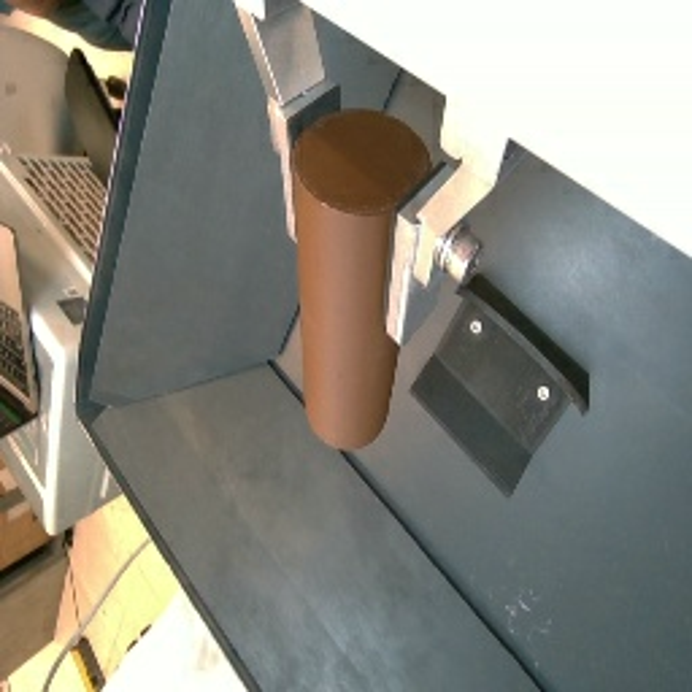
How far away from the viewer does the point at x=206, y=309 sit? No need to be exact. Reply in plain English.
From the lens, the point at x=206, y=309 is about 20 inches away.
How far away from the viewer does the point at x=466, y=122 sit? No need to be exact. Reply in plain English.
From the lens, the point at x=466, y=122 is about 4 inches away.
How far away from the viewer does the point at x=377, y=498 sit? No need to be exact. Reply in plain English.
From the lens, the point at x=377, y=498 is about 20 inches away.
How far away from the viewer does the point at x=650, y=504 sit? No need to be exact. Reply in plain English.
From the lens, the point at x=650, y=504 is about 14 inches away.
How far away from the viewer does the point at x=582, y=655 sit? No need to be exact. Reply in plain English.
From the lens, the point at x=582, y=655 is about 16 inches away.
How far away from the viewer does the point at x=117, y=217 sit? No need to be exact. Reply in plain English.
From the lens, the point at x=117, y=217 is about 18 inches away.
